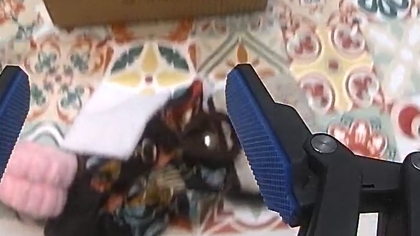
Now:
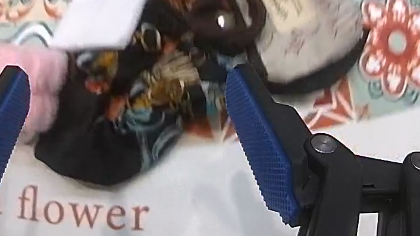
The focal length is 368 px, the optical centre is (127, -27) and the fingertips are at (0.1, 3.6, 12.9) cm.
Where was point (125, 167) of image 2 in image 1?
out of view
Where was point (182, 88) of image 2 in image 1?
[172, 194]
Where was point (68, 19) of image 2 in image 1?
[78, 126]
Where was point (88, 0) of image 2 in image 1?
[97, 113]
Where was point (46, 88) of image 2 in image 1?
[59, 184]
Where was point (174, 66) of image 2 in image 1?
[166, 177]
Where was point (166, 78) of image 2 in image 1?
[159, 186]
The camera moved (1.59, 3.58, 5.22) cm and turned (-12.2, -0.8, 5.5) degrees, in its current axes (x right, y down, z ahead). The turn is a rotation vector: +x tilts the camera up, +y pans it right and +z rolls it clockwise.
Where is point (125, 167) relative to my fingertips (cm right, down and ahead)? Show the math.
Match in image 1: out of view, so can't triangulate
Depth ≈ 19.5 cm
Right of the camera ≈ -0.1 cm
Down from the camera ≈ 11.4 cm
Offset = (right, down, depth) - fingertips = (-0.1, 11.4, 19.5) - (0.1, 3.6, 12.9) = (-0.2, 7.8, 6.6) cm
Would closing now pinch that exact spot? no
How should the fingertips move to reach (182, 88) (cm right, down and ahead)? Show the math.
Match in image 1: (172, 194)
Lens distortion: too large to triangulate
Depth ≈ 19.1 cm
Right of the camera ≈ 3.0 cm
Down from the camera ≈ 6.2 cm
Offset = (right, down, depth) - fingertips = (3.0, 6.2, 19.1) - (0.1, 3.6, 12.9) = (2.9, 2.6, 6.2) cm
Would closing now pinch that exact spot? no
